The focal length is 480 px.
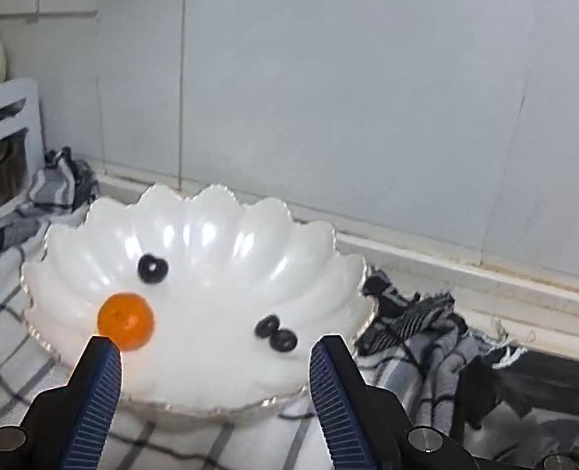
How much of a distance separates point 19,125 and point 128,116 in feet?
0.43

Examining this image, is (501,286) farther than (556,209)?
Yes

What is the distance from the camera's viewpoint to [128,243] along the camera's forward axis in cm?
44.9

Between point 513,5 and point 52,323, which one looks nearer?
point 52,323

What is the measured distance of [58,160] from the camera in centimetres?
50.5

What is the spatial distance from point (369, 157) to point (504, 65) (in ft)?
0.52

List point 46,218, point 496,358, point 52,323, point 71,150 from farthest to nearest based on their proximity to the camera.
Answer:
1. point 71,150
2. point 46,218
3. point 496,358
4. point 52,323

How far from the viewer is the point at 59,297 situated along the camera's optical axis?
1.188 feet

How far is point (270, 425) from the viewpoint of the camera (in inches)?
13.17

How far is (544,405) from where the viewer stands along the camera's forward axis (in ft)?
1.01

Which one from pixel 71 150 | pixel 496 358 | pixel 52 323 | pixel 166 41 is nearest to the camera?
pixel 52 323

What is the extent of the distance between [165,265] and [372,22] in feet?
0.97

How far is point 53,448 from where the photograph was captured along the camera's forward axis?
7.0cm

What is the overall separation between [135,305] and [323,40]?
0.28 meters

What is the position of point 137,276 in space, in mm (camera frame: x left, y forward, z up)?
(144, 441, -40)

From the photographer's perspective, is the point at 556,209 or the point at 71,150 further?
the point at 71,150

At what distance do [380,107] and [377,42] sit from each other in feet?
0.20

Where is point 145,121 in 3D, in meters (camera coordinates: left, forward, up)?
(0.158, 0.506, 0.126)

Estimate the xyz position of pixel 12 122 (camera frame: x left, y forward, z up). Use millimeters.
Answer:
(309, 465, 127)

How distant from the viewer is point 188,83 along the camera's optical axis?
47.1 cm

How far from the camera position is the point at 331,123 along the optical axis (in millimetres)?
452

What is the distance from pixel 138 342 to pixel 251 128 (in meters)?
0.24

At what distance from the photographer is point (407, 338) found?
403 mm
